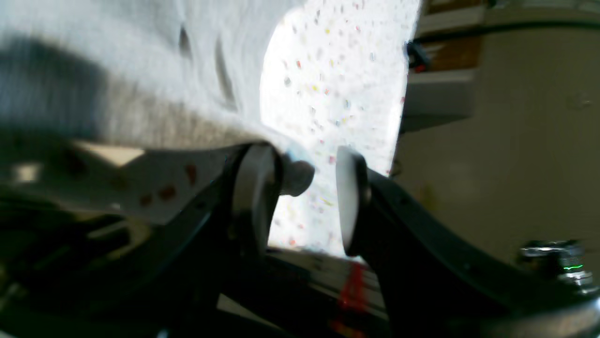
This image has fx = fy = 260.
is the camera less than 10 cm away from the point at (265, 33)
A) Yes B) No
B
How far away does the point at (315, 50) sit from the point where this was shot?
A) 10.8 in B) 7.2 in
A
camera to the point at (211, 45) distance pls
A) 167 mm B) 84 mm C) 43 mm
A
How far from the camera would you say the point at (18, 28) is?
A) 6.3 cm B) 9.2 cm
B
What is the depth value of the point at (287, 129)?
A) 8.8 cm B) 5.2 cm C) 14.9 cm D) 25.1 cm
D
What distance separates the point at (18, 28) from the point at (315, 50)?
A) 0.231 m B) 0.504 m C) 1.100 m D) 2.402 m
A
